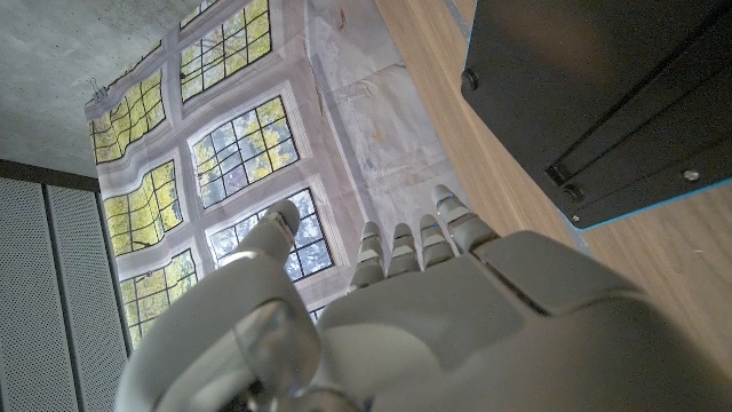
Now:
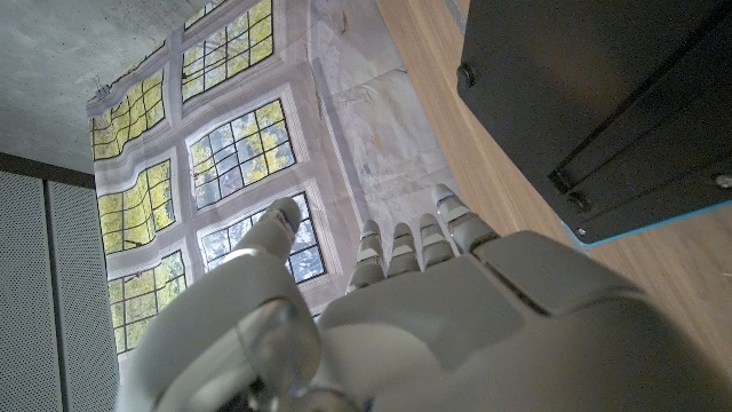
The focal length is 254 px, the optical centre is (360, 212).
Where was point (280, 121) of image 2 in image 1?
[282, 119]
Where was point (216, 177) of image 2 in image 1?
[220, 176]
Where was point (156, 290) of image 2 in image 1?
[167, 288]
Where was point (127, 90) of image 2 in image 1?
[125, 92]
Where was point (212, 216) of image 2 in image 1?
[219, 215]
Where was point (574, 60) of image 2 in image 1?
[568, 72]
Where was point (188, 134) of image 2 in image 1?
[189, 134]
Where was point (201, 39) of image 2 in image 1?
[198, 38]
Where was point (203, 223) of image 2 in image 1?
[210, 222]
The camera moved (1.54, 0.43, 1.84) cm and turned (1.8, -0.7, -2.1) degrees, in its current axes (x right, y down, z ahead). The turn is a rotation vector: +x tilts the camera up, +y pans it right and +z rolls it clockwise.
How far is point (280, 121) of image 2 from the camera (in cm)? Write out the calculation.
Same point in image 1: (282, 119)
Lens distortion: small, but non-square pixels can throw off triangulation
Estimated depth ≈ 58.6 cm
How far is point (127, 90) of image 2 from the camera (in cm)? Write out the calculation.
Same point in image 1: (125, 92)
Lens distortion: small, but non-square pixels can throw off triangulation
Estimated depth ≈ 76.6 cm
